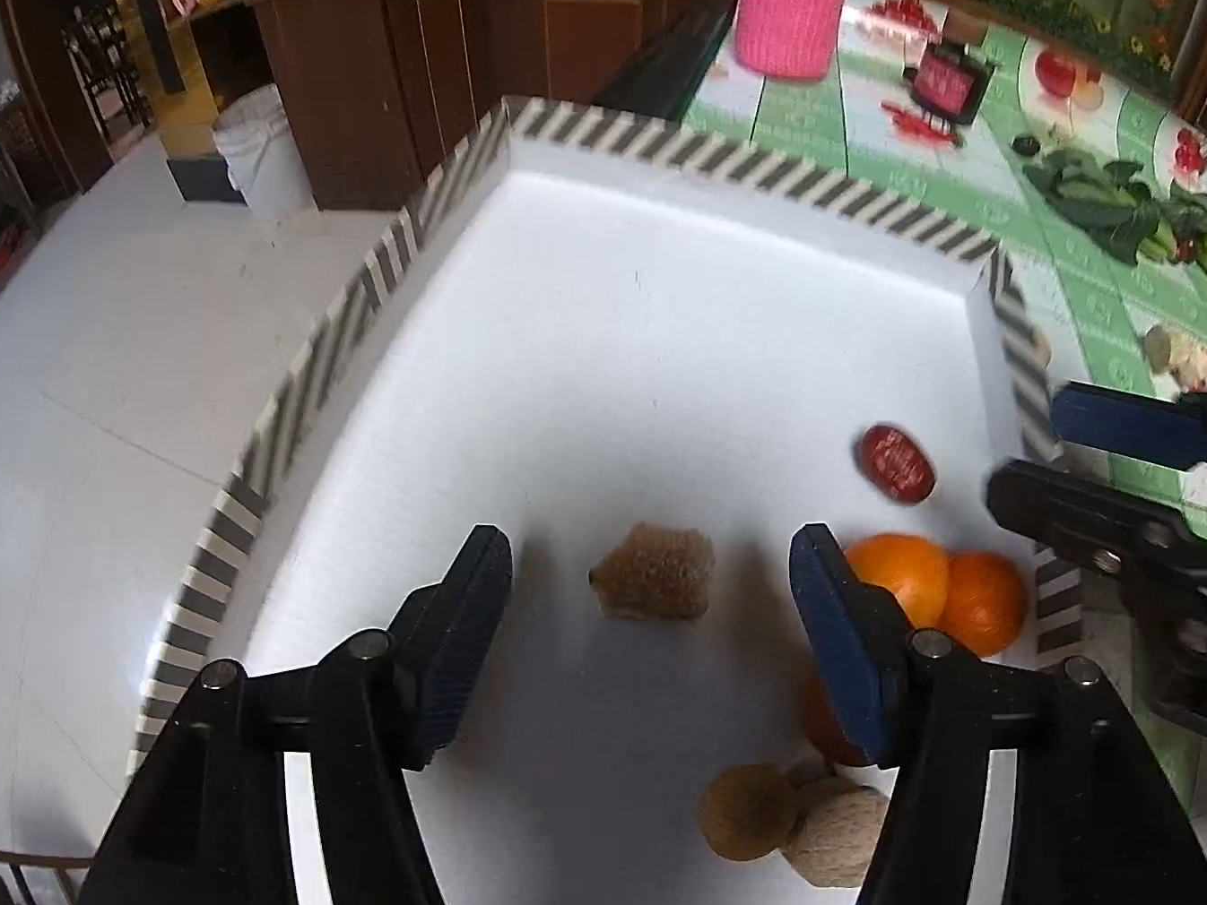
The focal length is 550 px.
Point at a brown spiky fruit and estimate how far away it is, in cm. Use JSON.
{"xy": [655, 573], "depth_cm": 12.7}
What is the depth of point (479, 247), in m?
0.202
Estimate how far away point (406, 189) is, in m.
1.326
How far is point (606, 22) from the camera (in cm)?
105.2
